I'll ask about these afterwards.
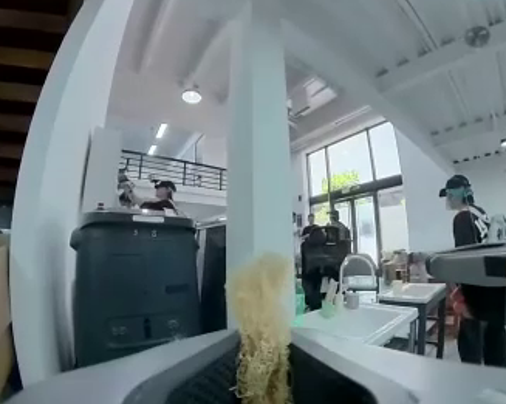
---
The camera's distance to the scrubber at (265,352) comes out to 0.08m.
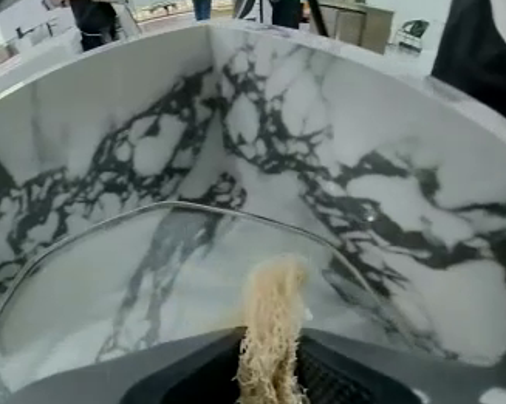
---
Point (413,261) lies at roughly 0.10m from the camera.
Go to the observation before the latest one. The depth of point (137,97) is 4.75m.
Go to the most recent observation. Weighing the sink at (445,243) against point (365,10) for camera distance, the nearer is the sink at (445,243).
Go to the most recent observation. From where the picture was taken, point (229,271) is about 0.20m away.
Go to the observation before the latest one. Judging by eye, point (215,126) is 6.01m from the camera.
